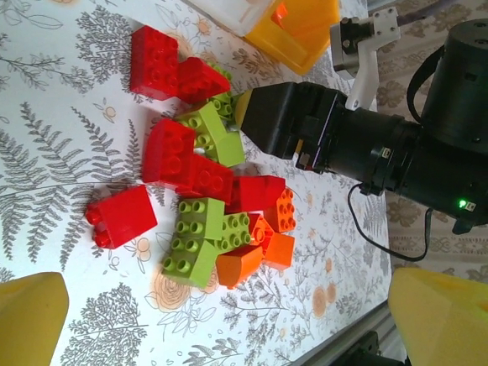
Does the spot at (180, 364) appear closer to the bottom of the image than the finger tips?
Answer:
yes
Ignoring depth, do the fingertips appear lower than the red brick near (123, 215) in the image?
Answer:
yes
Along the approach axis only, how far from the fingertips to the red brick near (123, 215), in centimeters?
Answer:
about 11 cm
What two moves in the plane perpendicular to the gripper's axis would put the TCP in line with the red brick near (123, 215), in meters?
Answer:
0.07 m to the left; 0.05 m down
